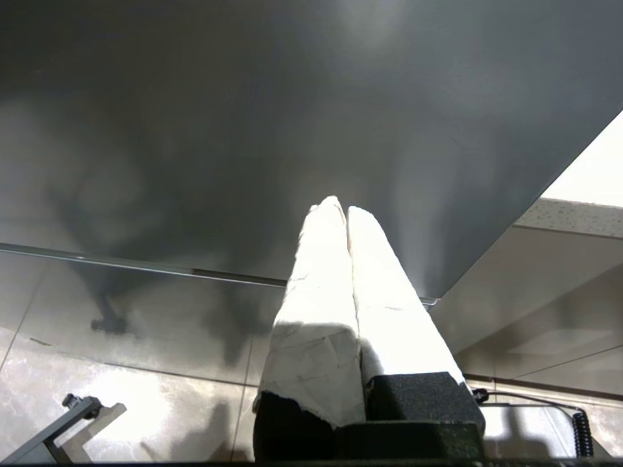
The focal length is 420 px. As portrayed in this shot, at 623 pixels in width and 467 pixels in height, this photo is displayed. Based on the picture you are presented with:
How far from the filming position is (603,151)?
0.297 metres

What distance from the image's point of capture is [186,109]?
20.5cm

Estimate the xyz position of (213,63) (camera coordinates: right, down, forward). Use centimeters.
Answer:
(-4.2, -7.3, 18.0)

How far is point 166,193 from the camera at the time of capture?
27.3 centimetres

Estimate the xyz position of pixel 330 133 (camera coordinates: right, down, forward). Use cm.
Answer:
(0.9, -4.9, 20.7)

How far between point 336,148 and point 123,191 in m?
0.152

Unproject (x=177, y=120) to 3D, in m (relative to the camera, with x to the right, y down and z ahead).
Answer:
(-0.068, -0.057, 0.213)

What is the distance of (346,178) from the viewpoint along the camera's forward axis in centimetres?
23.6

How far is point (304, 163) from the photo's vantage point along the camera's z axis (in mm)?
229

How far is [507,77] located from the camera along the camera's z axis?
16.8 centimetres

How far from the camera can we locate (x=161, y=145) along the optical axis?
232 millimetres

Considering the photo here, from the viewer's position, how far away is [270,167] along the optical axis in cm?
23.6

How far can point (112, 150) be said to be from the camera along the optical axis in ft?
0.791
